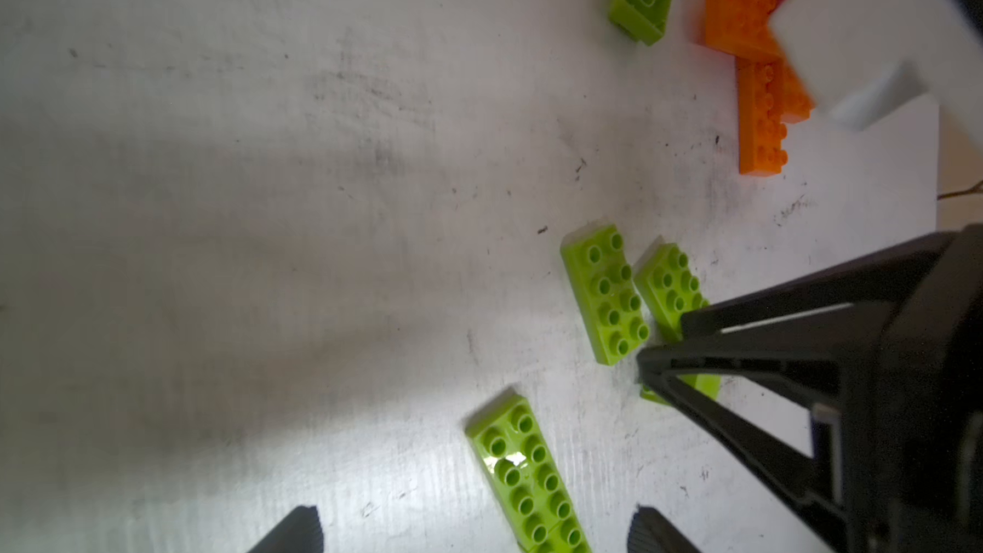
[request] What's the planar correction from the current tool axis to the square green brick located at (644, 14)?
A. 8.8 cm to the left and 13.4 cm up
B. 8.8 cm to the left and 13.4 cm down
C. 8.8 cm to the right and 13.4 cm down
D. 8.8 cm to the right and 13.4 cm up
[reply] D
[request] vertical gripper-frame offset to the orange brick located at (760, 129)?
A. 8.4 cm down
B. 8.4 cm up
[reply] B
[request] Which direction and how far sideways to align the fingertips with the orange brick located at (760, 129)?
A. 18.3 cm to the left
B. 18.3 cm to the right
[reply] B
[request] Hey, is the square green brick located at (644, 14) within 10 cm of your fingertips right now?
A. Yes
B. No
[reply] B
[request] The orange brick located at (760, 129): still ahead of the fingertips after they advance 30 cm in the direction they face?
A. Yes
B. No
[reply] B
